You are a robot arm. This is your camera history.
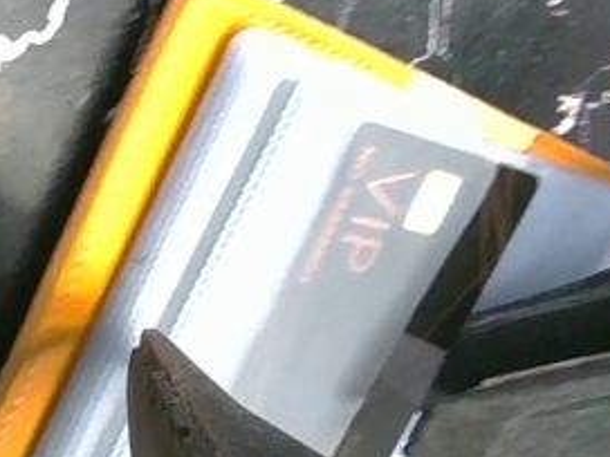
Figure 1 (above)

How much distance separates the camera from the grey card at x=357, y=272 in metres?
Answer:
0.18
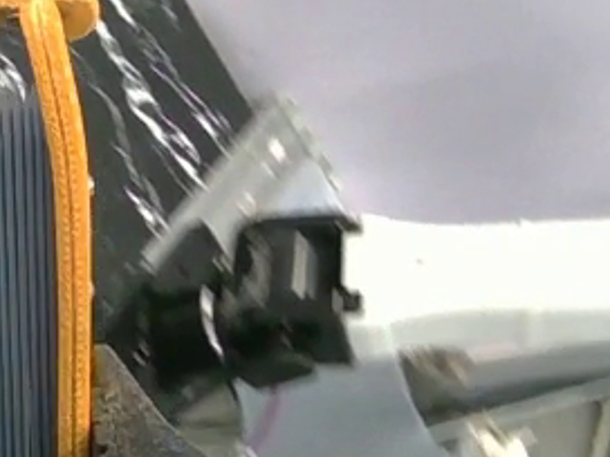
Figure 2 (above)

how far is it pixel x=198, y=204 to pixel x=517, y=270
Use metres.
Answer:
0.26
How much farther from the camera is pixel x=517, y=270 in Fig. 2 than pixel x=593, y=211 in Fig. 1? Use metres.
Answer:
0.29
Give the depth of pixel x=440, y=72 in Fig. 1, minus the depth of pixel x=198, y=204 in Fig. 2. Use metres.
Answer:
-0.51
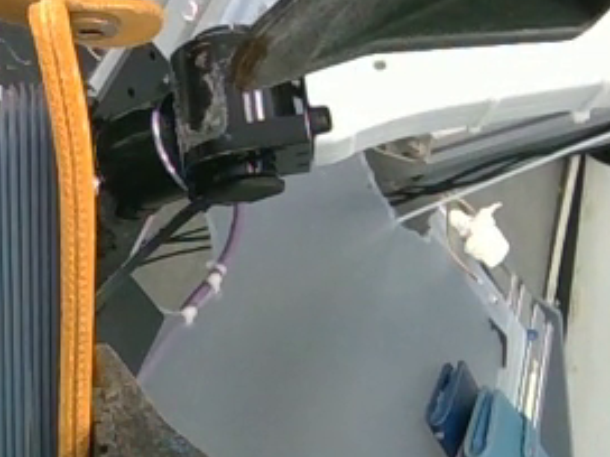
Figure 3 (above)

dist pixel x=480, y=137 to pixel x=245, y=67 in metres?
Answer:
0.73
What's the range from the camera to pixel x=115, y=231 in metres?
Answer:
0.57
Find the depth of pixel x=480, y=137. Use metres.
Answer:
0.87
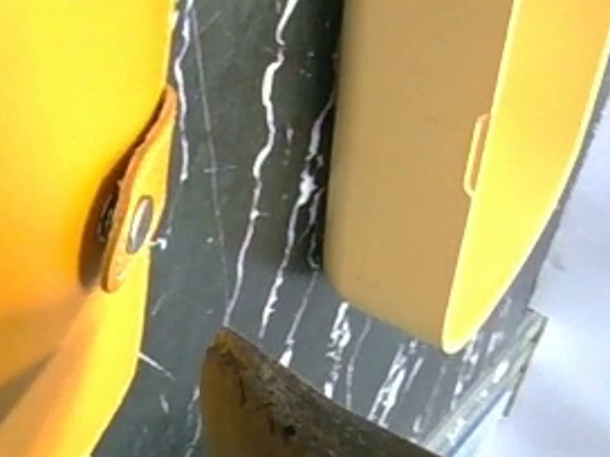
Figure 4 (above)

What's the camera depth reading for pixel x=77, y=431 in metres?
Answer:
0.15
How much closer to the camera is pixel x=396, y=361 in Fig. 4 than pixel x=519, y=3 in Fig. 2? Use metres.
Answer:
0.28
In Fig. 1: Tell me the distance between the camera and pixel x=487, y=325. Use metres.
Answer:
0.21
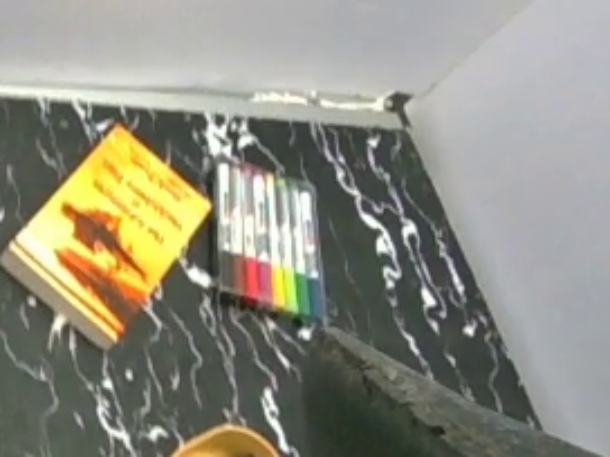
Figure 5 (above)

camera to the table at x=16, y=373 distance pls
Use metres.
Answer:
0.66
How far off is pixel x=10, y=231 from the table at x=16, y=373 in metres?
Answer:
0.12
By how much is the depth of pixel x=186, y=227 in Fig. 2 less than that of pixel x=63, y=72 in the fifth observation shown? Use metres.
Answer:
0.15
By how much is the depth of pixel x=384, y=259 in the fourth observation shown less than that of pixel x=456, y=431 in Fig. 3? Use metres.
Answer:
0.56
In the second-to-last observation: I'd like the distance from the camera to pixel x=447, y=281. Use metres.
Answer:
0.28
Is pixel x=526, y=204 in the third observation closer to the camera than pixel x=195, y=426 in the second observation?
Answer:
No.
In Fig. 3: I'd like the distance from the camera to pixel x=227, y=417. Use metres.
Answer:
0.64
